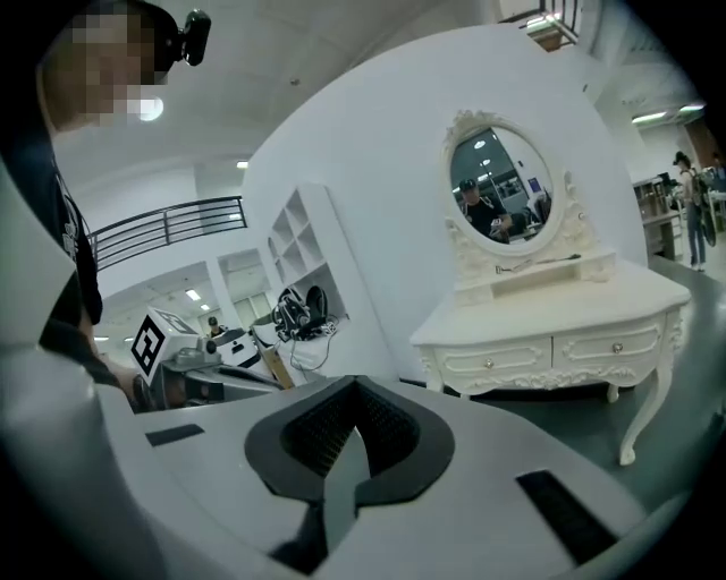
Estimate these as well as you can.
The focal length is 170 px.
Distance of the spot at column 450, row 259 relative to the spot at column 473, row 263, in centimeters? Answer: The distance is about 12.4 centimeters.
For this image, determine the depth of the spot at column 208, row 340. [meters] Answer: It's roughly 0.172 meters from the lens.
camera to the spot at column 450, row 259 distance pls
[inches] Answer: Approximately 32.0 inches.
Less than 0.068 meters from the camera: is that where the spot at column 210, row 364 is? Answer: no
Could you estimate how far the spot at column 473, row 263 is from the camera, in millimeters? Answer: Looks like 710 millimeters.
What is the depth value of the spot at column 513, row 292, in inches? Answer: Somewhere near 23.2 inches.
